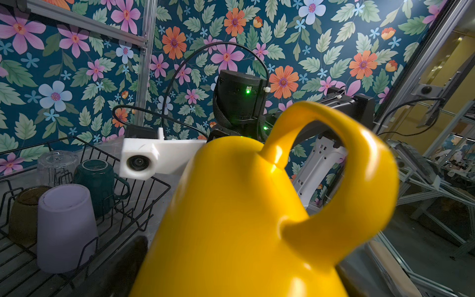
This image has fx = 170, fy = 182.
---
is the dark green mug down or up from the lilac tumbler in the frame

up

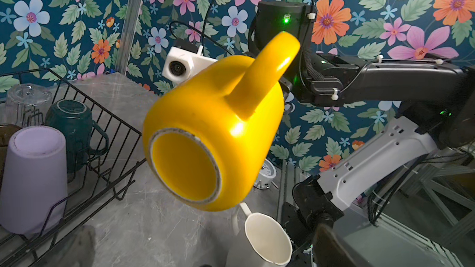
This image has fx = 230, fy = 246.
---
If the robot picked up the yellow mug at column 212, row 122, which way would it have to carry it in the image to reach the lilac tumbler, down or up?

down

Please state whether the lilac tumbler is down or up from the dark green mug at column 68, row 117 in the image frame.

down

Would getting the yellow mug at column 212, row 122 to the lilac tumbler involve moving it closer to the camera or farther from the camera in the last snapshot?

farther

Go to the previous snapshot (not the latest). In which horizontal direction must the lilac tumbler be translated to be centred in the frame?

right

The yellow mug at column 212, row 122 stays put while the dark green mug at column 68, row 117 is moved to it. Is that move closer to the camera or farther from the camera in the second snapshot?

closer

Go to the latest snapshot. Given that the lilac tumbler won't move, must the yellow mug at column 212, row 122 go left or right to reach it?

left

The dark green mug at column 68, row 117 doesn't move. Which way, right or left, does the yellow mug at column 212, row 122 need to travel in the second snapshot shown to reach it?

left

